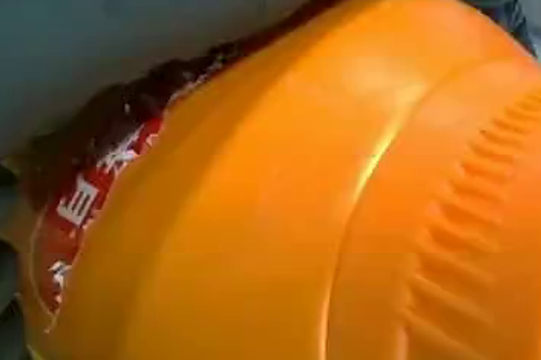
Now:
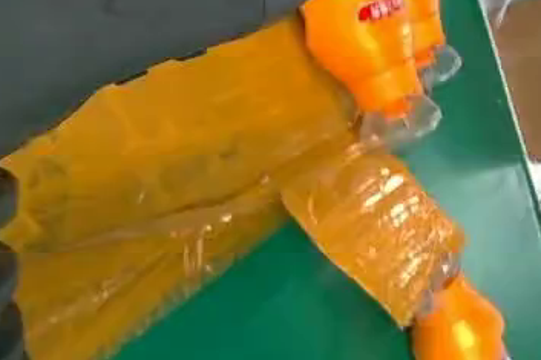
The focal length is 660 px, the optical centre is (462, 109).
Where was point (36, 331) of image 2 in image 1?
out of view
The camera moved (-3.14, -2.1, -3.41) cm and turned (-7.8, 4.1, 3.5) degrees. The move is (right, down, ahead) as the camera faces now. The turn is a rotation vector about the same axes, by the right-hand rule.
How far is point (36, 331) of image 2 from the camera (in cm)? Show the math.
In image 1: out of view, so can't triangulate
Depth: about 28.0 cm
